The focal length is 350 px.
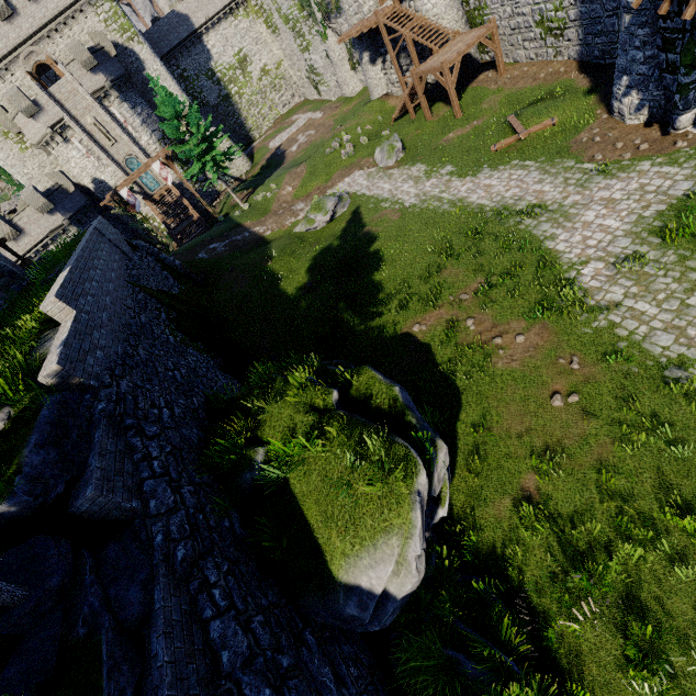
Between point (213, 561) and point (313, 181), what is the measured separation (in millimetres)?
29126

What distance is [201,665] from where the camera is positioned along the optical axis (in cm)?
505

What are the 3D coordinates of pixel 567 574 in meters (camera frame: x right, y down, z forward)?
(4.32, 4.48, 6.90)

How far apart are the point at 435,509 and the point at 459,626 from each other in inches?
80.5

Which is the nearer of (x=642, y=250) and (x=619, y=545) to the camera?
(x=619, y=545)

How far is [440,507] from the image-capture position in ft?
25.5

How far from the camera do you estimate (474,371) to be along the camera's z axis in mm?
10782

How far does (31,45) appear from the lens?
33.6 metres

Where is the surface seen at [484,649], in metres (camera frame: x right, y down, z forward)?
(2.44, 5.38, 6.24)

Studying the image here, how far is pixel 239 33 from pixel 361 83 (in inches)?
815

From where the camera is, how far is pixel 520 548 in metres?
7.53

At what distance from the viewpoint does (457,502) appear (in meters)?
8.73

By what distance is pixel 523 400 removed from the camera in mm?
9480

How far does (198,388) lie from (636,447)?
1190cm

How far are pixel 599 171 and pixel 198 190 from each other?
4158 cm

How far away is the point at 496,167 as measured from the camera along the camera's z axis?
17.2 m

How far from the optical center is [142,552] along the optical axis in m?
5.87

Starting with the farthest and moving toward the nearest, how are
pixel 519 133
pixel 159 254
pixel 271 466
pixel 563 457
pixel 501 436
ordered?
pixel 159 254, pixel 519 133, pixel 501 436, pixel 563 457, pixel 271 466

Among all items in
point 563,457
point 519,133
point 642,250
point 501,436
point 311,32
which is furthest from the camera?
point 311,32

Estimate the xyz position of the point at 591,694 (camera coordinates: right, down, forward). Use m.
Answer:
(4.06, 5.79, 5.83)

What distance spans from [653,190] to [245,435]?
583 inches

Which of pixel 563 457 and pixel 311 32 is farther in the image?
pixel 311 32

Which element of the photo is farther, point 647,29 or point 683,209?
point 647,29
